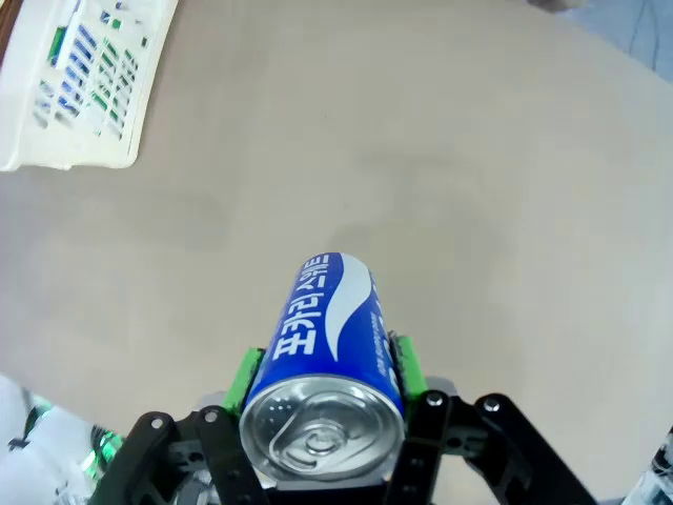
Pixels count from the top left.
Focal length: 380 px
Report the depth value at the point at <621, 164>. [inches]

Approximately 12.2 inches.

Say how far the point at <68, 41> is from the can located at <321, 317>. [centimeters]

Approximately 26.5 centimeters.

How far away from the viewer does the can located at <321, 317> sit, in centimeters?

Approximately 14.2 centimeters.

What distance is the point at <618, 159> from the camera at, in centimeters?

Approximately 30.8 centimeters.

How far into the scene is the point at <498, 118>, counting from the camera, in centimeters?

Approximately 31.2 centimeters.

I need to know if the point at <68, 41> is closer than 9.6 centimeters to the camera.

No.

